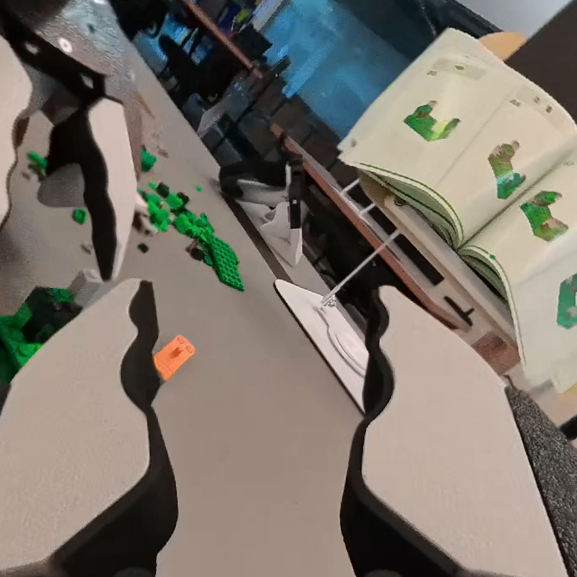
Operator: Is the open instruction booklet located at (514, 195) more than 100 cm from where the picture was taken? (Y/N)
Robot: N
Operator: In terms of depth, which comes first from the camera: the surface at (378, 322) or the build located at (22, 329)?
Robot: surface at (378, 322)
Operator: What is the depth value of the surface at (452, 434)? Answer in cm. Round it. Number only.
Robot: 8
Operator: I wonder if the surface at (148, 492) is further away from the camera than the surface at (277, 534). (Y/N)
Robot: N
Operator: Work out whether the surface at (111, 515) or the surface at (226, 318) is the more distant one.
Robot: surface at (226, 318)
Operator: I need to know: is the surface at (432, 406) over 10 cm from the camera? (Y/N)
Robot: N
